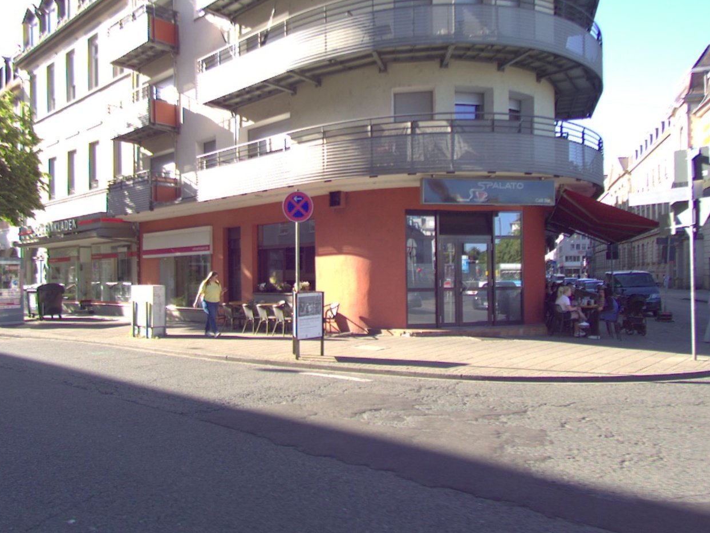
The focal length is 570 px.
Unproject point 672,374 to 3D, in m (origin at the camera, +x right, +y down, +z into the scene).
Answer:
(5.27, 1.76, 9.81)

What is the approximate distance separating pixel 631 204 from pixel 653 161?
7315 cm

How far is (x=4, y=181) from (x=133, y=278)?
6.63 m

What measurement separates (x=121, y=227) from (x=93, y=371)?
1243cm

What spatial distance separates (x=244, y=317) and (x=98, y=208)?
12372 millimetres

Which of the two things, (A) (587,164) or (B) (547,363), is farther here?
(A) (587,164)

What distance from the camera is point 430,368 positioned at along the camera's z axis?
34.1 feet

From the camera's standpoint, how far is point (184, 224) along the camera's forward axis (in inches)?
791

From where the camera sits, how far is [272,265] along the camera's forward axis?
17919 millimetres

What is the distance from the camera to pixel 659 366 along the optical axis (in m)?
10.6

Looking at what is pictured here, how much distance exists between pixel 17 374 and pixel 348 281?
312 inches

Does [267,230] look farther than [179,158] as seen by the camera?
No

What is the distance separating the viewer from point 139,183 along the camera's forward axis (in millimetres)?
21817

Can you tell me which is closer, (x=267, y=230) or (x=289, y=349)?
(x=289, y=349)

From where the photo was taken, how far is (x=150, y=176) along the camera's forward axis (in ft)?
71.9

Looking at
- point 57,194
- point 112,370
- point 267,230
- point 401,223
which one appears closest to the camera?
point 112,370

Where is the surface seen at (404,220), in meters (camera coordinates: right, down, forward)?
(1.25, -1.14, 14.53)

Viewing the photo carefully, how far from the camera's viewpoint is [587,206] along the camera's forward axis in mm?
15638

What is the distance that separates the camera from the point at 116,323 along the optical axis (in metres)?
22.9

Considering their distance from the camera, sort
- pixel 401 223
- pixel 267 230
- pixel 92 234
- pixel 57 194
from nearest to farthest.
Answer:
pixel 401 223 → pixel 267 230 → pixel 92 234 → pixel 57 194

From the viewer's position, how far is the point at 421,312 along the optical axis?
17397mm

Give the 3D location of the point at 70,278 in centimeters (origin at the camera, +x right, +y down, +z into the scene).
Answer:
(-1477, 62, 2869)

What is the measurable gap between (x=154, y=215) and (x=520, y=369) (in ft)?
44.4
